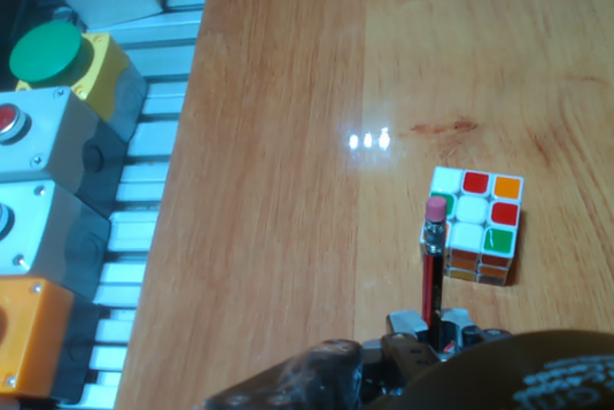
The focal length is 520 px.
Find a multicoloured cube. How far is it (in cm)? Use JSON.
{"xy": [483, 194], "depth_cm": 32.3}
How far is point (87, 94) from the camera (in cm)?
41.1
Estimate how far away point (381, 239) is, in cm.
38.2
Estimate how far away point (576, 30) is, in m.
0.436
